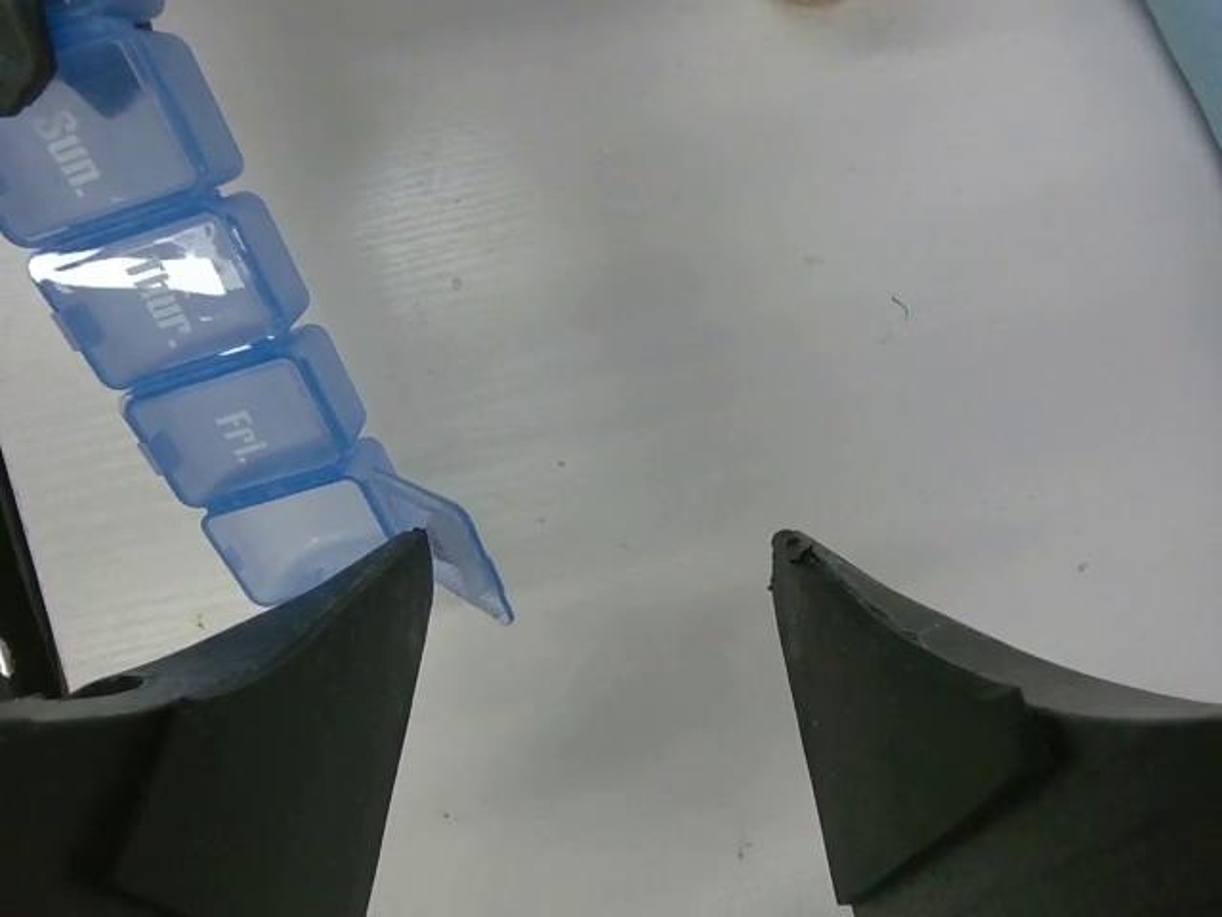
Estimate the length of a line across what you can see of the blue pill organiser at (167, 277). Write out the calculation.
Actual size ~ 4.1 cm
Opposite edges: (123, 404), (307, 294)
Size in pixels = sqrt((307 - 123)**2 + (404 - 294)**2) = 214 px
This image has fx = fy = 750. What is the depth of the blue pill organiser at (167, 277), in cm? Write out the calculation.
Depth = focal length * actual size / size in pixels = 750 * 4.1 / 214 = 14.4 cm
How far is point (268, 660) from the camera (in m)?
0.084
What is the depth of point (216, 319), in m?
0.136
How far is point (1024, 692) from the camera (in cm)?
7.1
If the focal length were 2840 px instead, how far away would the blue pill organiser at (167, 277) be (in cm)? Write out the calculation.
Depth = focal length * actual size / size in pixels = 2840 * 4.1 / 214 = 54.4 cm
